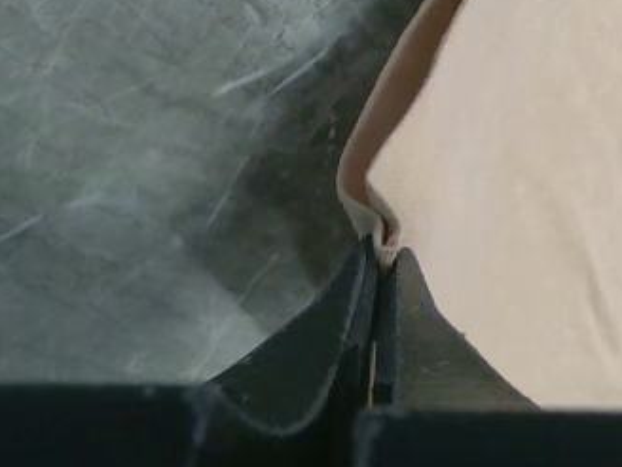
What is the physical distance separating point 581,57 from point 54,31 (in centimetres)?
19.4

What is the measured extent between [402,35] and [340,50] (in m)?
0.021

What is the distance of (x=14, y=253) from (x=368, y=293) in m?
0.090

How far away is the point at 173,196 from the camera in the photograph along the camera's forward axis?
18.8 centimetres

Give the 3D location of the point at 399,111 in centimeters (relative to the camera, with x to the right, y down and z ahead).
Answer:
(2.6, -3.5, 21.2)

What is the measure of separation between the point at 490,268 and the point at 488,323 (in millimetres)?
24

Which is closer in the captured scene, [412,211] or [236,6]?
[236,6]

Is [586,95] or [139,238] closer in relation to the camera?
[139,238]

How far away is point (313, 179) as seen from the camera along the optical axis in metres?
0.213

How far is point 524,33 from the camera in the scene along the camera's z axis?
0.246 metres

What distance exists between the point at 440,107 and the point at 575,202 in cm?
10.5

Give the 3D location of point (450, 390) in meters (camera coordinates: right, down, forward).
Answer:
(0.015, 0.017, 0.079)

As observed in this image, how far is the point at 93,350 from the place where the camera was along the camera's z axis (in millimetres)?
191

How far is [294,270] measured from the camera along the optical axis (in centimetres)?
22.0

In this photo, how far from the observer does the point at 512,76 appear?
0.250 meters

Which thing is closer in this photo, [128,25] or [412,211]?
[128,25]

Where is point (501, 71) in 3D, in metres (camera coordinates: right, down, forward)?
(0.065, -0.055, 0.244)

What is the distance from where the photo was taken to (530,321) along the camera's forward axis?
30.8 centimetres

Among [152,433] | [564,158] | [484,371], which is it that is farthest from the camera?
[564,158]

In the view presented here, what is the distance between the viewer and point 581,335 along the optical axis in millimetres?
339

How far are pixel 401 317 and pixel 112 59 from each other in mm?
98

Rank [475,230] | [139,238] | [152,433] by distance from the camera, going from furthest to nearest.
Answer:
[475,230] → [139,238] → [152,433]

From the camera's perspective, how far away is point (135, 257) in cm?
18.8
